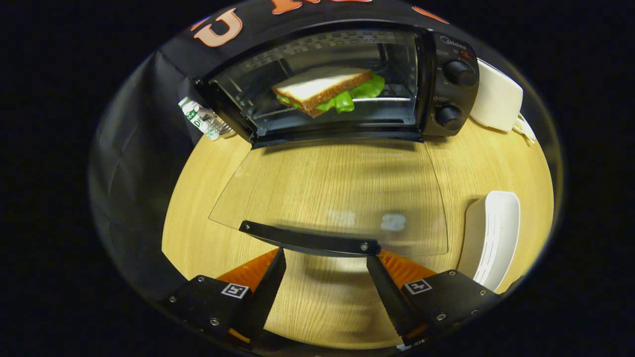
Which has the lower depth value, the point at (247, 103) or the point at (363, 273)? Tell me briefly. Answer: Looks like the point at (363, 273).
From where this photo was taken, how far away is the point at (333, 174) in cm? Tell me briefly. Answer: Approximately 20.8 cm.
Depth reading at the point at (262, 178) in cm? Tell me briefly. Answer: 24.9 cm.
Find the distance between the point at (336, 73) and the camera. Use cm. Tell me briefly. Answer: Maybe 15.5 cm.
